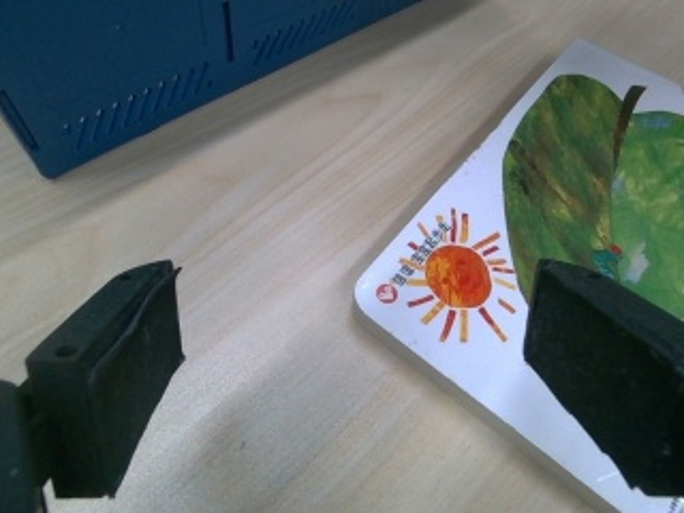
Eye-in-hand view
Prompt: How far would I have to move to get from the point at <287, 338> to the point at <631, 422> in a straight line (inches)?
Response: roughly 3.9 inches

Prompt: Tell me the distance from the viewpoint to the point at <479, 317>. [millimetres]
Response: roughly 153 millimetres

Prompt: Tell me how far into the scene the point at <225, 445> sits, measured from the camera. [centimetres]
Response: roughly 13.1 centimetres

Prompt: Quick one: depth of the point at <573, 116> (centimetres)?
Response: roughly 19.9 centimetres

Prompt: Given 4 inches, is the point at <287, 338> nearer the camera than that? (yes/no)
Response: no

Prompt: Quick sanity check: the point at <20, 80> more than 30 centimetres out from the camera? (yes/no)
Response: no

